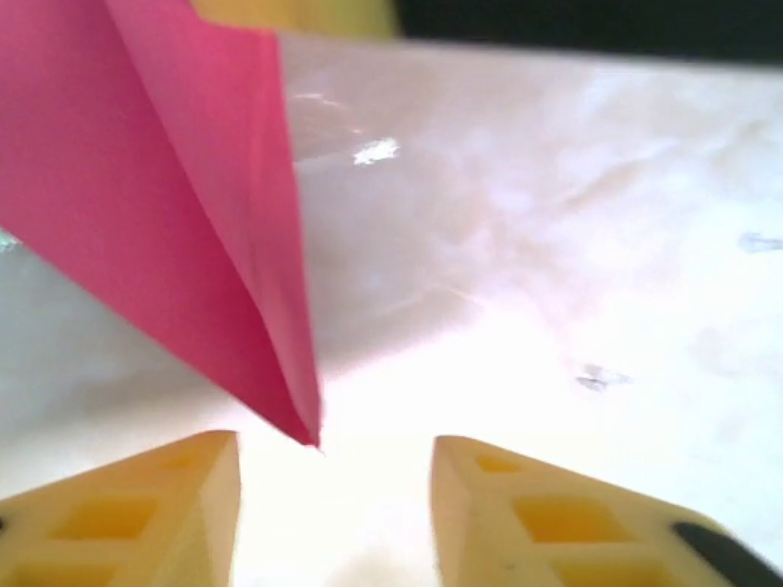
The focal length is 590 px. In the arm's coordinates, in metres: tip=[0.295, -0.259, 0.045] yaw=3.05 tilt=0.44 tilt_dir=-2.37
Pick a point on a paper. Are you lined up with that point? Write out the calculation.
Paper: at (132, 139)
Spot straight below the gripper: (292, 388)
Error right in the image: about -0.031 m
Error up in the image: about 0.051 m
Image right, in the arm's axes = (cos(yaw), sin(yaw)) = (cos(3.05), sin(3.05)) = (-0.996, 0.091)
Image up, in the arm's axes = (-sin(yaw), cos(yaw)) = (-0.091, -0.996)
Move = error right * image right + error up * image up = -0.031 * (-0.996, 0.091) + 0.051 * (-0.091, -0.996) = (0.026, -0.054) m
New position = tip + move = (0.295, -0.259) + (0.026, -0.054) = (0.321, -0.313) m
Length of the move = sqrt(0.026^2 + (-0.054)^2) = 0.060 m
Lined up (within 0.02 m)? 0.060 >= 0.02, so no
